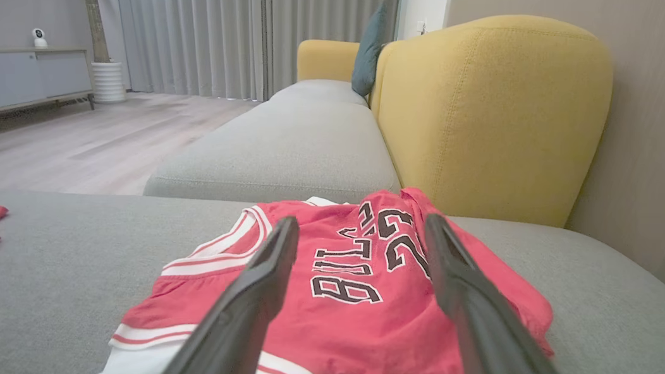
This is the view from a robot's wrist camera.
How far away does the jersey at pixel (x=357, y=301) sit from the point where this was shot, in centimetres?
Roughly 26.4 cm from the viewpoint.
Tell me the distance from the viewpoint to pixel (x=339, y=217). Report lengths in centimetres.
Close to 39.9 cm.
In this picture, how far from the camera is the yellow backrest at pixel (x=495, y=112), in centimetres?
50.2 cm, roughly.
Pick the nearer of pixel (x=294, y=342) and pixel (x=415, y=0).
Should be pixel (x=294, y=342).
Would you say pixel (x=135, y=130) sits under 470 cm away from the camera?
Yes.
I'm trying to figure out if pixel (x=370, y=88) or pixel (x=332, y=111) is closer to the camera. Which?
Pixel (x=332, y=111) is nearer the lens.
Could you tell me how far apart pixel (x=294, y=342) and pixel (x=339, y=217) really are, in centimetres?
19.3 cm
Estimate how far from the lens pixel (x=567, y=304) is. Report lengths in centimetres.
28.5 cm.
